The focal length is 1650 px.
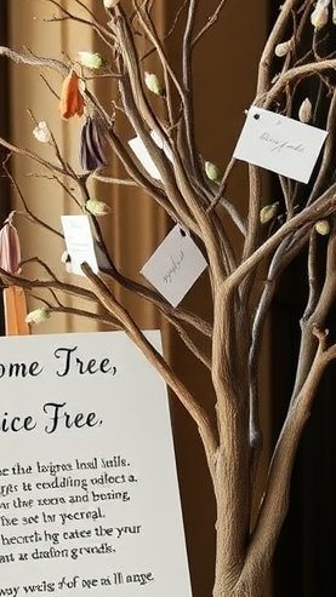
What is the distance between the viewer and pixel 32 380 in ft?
6.41

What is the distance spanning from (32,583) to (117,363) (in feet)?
0.93

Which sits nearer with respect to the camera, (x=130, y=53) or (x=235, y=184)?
(x=130, y=53)

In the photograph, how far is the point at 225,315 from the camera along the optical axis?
1908 mm

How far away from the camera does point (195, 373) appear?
3138 millimetres

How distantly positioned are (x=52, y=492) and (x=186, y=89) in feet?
1.63

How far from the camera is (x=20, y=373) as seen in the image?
1953mm

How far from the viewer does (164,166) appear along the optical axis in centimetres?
190

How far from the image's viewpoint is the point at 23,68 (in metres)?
3.01

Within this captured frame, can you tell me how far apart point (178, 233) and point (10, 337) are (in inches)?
9.3

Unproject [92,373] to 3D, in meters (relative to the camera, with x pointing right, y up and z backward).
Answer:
(-0.09, -0.09, -1.98)

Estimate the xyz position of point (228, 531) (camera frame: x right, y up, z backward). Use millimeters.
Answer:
(72, -276, -1936)

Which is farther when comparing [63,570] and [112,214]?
[112,214]

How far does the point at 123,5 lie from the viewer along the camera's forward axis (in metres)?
2.95

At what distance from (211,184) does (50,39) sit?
39.7 inches

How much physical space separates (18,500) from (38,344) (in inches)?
7.4

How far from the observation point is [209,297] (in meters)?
3.18

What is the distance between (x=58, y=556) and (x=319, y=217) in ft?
1.65

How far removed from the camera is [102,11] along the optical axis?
2879 mm

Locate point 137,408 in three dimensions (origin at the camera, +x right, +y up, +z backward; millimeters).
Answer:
(-37, -134, -2001)

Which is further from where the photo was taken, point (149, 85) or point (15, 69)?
point (15, 69)
